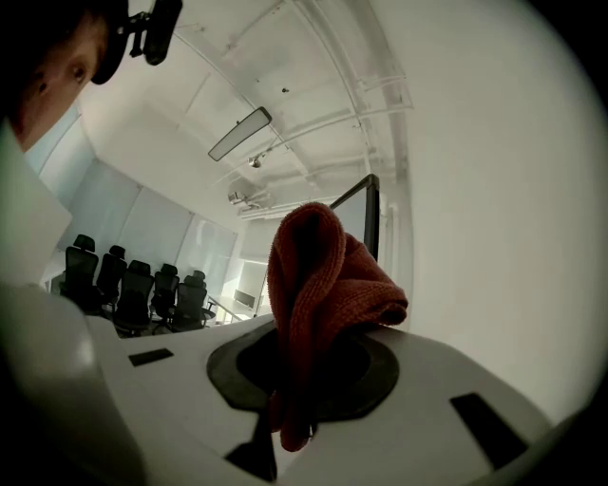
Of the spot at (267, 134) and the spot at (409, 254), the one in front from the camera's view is the spot at (409, 254).
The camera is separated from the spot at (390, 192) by 2.08 m.
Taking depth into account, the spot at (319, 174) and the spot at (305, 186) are 0.43 m apart.
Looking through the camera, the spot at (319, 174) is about 2.73 m away.
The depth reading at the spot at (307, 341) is 0.07 m.
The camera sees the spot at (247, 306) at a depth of 2.88 m.
